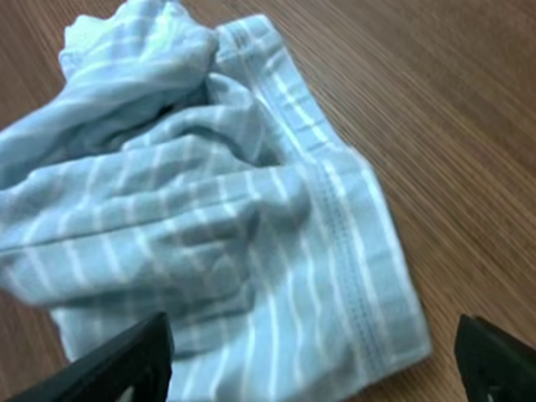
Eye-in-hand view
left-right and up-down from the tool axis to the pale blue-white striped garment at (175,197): 5.0 centimeters left; 2.1 centimeters up.
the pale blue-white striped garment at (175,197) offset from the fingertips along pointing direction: 3.9 centimeters.
